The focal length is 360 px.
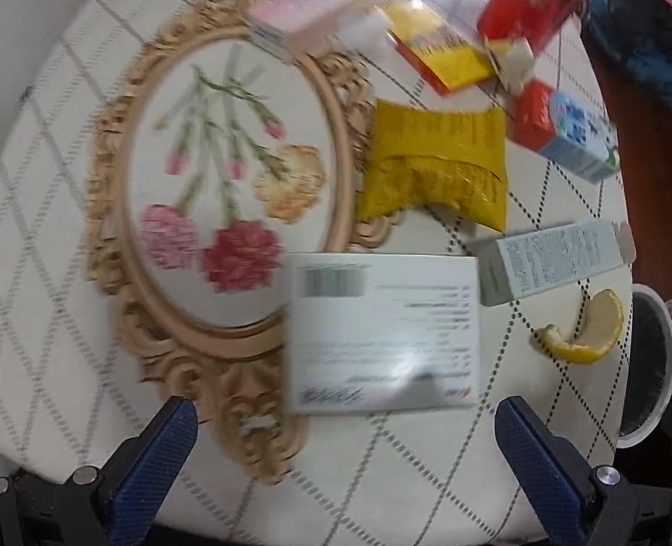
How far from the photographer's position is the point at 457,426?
19.0 cm

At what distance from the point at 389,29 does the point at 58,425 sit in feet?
1.175

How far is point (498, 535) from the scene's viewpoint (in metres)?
0.178

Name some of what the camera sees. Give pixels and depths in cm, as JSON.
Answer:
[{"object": "white box", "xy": [383, 332], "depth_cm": 14.2}, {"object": "counter", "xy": [400, 488], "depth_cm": 18.2}]

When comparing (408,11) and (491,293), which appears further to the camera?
(408,11)

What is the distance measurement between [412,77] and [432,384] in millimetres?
209

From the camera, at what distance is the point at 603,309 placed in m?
0.190

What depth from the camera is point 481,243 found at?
0.692 feet

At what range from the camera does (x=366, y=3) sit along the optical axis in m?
0.219

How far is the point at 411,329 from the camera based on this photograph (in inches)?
5.60

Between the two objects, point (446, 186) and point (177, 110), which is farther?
point (177, 110)

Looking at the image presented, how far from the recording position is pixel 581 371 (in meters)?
0.200

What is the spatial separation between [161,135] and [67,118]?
0.104 meters

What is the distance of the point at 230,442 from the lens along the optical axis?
182 mm

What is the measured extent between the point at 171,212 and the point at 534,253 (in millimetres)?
213

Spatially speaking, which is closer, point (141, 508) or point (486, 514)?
point (141, 508)

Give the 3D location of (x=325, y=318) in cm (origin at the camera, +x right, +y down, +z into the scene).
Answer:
(-0.4, 1.8, 14.2)

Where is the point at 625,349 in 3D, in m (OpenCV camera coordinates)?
(0.222, 0.055, 0.205)
